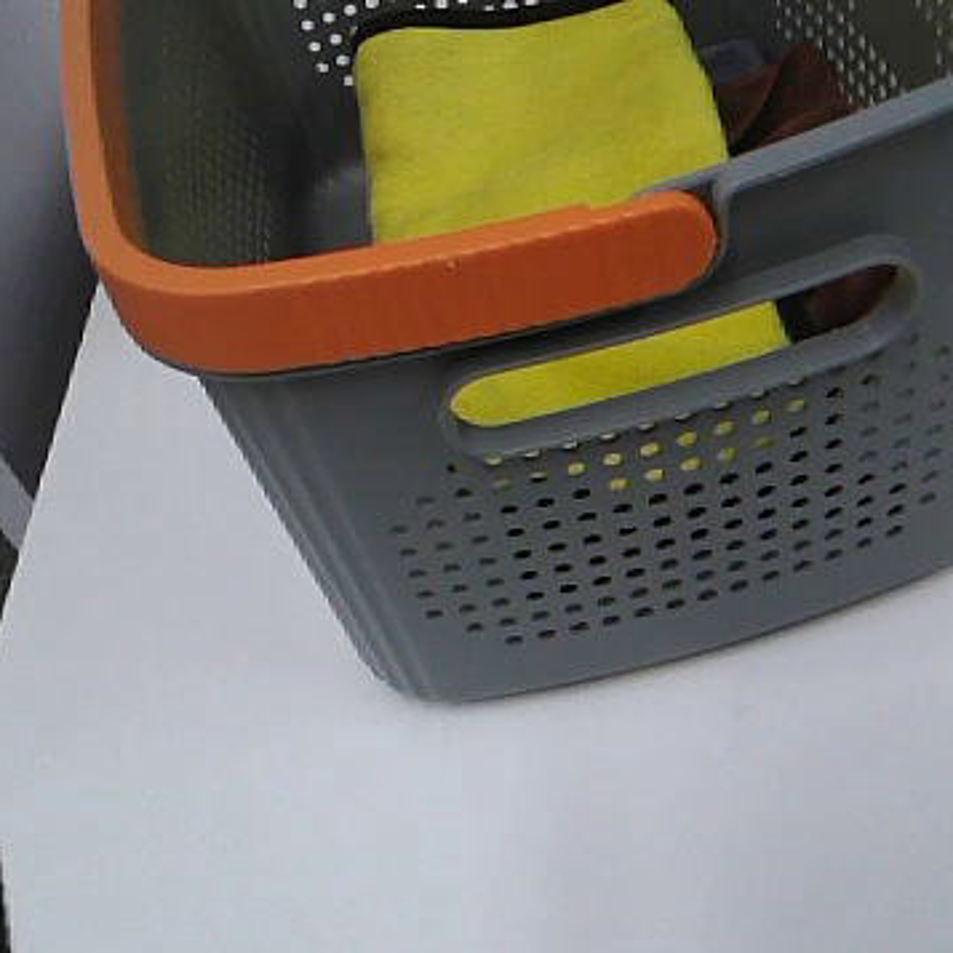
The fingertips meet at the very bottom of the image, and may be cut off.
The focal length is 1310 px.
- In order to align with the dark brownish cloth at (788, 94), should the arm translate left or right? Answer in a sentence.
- Aligning the TCP with the dark brownish cloth at (788, 94) requires a shift to the right.
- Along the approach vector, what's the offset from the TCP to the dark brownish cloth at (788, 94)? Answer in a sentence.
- The gripper's remaining advance to be level with the dark brownish cloth at (788, 94) is 429mm.
